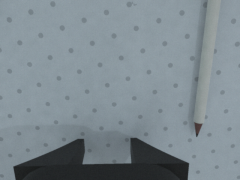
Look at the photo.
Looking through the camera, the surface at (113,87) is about 155 millimetres away.
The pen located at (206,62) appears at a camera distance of 142 millimetres.
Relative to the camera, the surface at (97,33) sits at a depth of 144 millimetres.
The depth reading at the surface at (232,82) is 154 millimetres.
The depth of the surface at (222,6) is 138 millimetres.
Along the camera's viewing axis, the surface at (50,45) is 146 millimetres out.
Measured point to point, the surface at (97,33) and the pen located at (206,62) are 77 millimetres apart.
